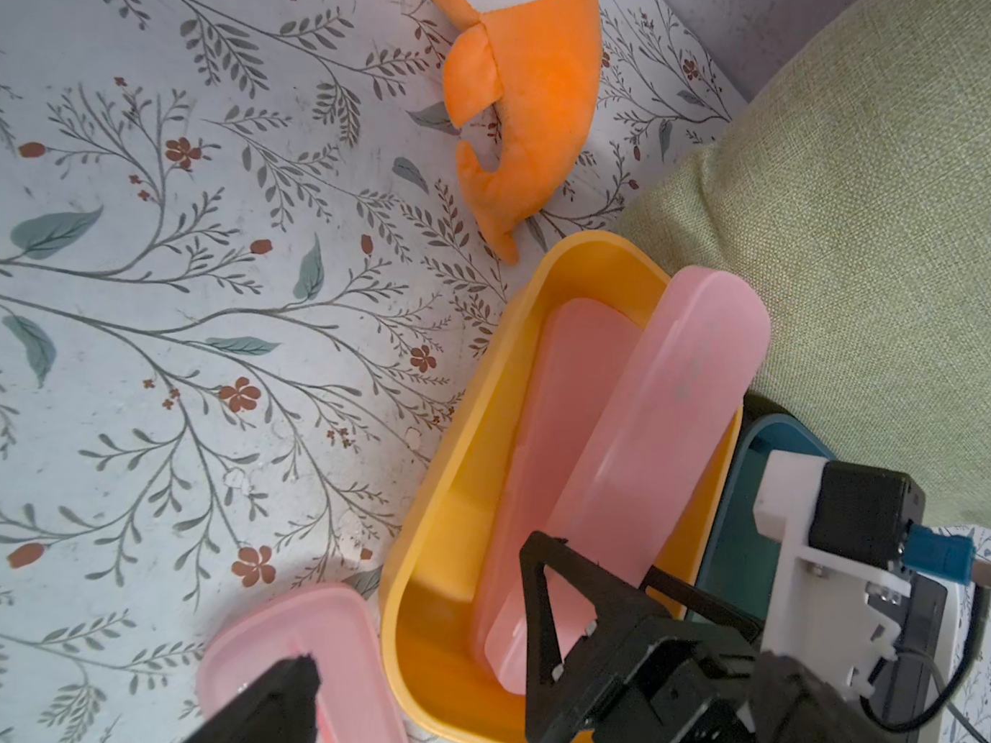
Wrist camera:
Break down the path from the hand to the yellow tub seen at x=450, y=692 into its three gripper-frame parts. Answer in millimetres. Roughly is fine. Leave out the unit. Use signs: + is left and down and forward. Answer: [46, 124, 84]
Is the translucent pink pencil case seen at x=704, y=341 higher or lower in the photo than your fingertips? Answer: higher
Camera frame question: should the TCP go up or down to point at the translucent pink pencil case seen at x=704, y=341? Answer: up
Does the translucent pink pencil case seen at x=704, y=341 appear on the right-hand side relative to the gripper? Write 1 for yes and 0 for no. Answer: 1
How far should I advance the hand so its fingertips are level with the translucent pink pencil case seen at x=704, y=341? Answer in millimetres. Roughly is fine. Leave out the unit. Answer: 147
